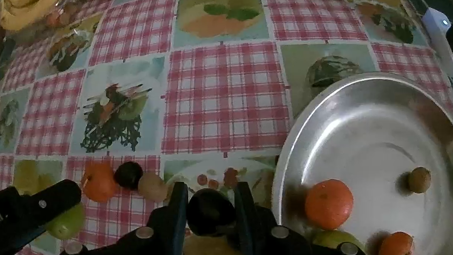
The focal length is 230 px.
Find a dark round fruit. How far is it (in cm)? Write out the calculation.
Position in the image: (128, 174)
Endpoints: (123, 187), (133, 161)
Apparent size = √((133 − 123)² + (187 − 161)²) = 28 px
Actual size ≈ 2.5 cm
Distance from the camera = focal length × actual size / apparent size = 230 × 2.5 / 28 = 20.5 cm
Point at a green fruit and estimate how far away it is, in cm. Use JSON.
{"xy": [330, 239], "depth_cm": 13.9}
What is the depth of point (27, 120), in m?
0.274
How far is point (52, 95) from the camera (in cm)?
27.8
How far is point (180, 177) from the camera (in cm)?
20.6
